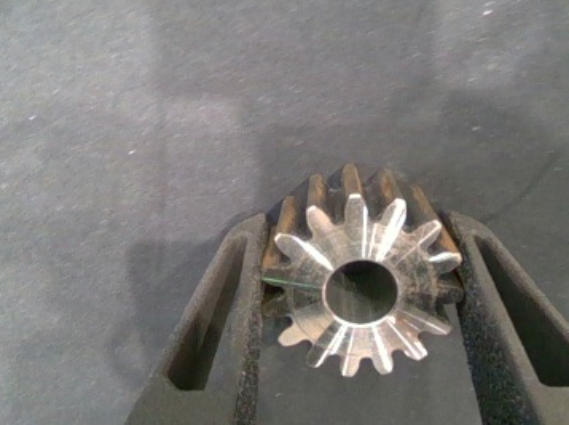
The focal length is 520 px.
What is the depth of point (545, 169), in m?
0.120
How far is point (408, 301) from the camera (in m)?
0.104
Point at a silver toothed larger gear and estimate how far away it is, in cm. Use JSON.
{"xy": [365, 279], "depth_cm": 10.8}
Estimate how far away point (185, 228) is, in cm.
12.9
